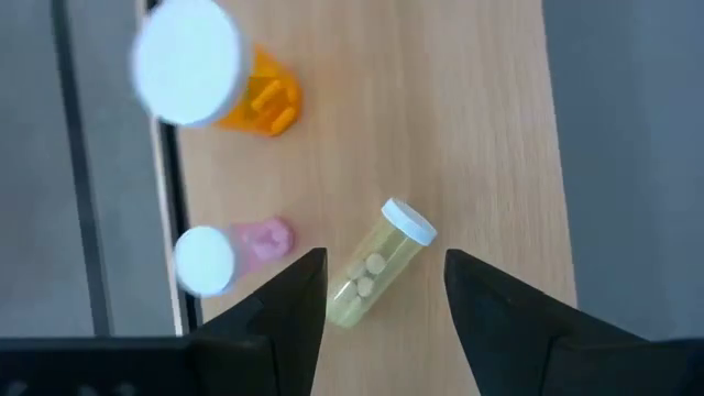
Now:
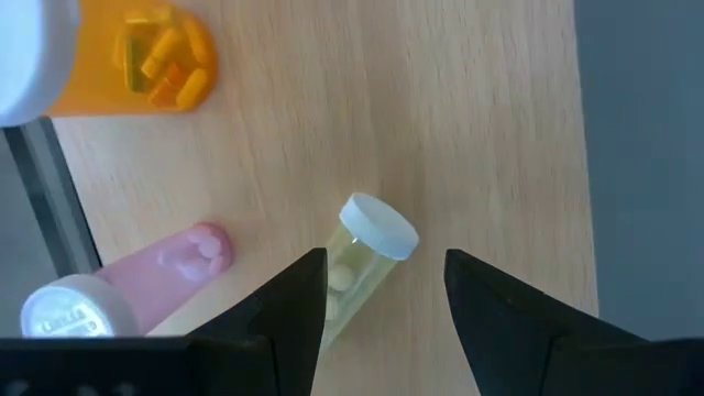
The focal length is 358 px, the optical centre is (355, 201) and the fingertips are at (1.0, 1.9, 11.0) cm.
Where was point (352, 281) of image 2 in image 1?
[383, 264]
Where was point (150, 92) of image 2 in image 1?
[255, 120]
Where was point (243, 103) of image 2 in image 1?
[316, 133]
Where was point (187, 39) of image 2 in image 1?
[285, 87]
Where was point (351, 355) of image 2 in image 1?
[377, 336]
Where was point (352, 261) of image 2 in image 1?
[384, 248]
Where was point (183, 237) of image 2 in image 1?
[261, 224]
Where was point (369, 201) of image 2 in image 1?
[401, 203]
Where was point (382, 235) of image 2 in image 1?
[411, 225]
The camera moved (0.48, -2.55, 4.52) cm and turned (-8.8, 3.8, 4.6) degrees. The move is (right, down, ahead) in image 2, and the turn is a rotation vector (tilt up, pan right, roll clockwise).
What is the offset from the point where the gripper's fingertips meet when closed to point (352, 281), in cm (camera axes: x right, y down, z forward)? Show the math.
Match in image 1: (383, 264)
Lens distortion: small
Corrected for the turn = (383, 264) rotated by (8.8, -3.8, -4.6) degrees = (362, 207)
Parallax in y = 207 - 281 = -74 px
Pixels from centre = 207 - 201 = 6 px
Depth = (focal length × move down - pixels from centre × move ahead) / parallax = (358 × (-2.55) - 6 × 4.52) / (-74) = (-912.9 - 27.12) / (-74) = -940.02 / (-74) = 12.7 cm
Right of the camera = (x - centre x) × depth / focal length = (352 - 355) × 12.7 / 358 = -0.1 cm
Down from the camera = (y - centre y) × depth / focal length = (281 - 201) × 12.7 / 358 = 2.8 cm
From the fingertips = (right, down, depth) - fingertips = (-0.1, 2.8, 12.7) - (1.0, 1.9, 11.0) = (-1.1, 0.9, 1.7) cm
Is that point where the fingertips would close? maybe
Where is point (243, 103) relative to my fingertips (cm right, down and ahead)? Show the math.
Match in image 1: (316, 133)
Lens distortion: small
Corrected for the turn = (316, 133) rotated by (8.8, -3.8, -4.6) degrees = (282, 77)
Parallax in x = 282 - 243 = 39 px
Pixels from centre = 282 - 355 = -73 px
Depth = (focal length × move right - pixels from centre × move ahead) / parallax = (358 × 0.48 - (-73) × 4.52) / 39 = (171.84 - (-329.96)) / 39 = 501.8 / 39 = 12.9 cm
Right of the camera = (x - centre x) × depth / focal length = (243 - 355) × 12.9 / 358 = -4.0 cm
Down from the camera = (y - centre y) × depth / focal length = (103 - 201) × 12.9 / 358 = -3.5 cm
From the fingertips = (right, down, depth) - fingertips = (-4.0, -3.5, 12.9) - (1.0, 1.9, 11.0) = (-5.0, -5.4, 1.9) cm
Is that point where the fingertips would close? no
